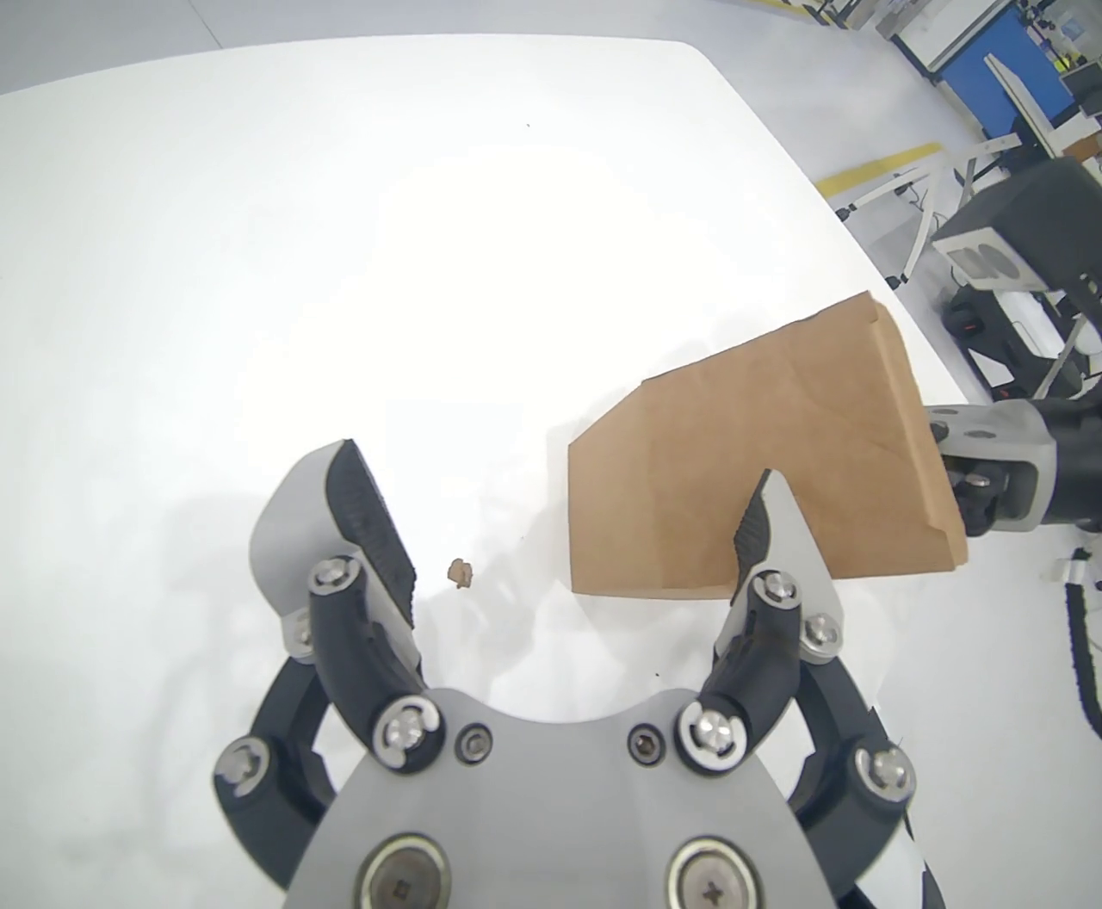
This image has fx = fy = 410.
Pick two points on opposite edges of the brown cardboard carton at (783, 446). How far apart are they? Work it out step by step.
Actual size ≈ 14.7 cm
Edges: (568, 473), (928, 429)
Size in the image = √((928 − 568)² + (473 − 429)²) = 363 px
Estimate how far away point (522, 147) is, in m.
0.298
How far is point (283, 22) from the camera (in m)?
1.056
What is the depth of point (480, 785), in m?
0.052
